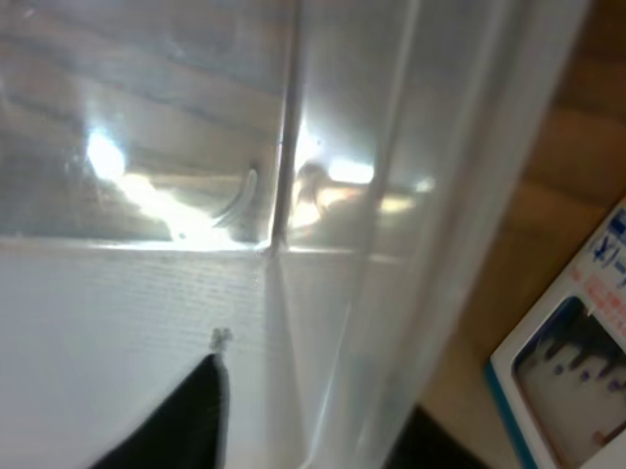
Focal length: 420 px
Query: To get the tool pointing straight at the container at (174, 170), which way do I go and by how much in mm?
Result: Left 40 mm, up 30 mm
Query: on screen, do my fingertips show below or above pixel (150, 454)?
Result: Above
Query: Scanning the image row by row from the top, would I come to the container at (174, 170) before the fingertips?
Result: Yes
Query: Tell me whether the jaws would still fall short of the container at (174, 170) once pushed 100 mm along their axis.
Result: No
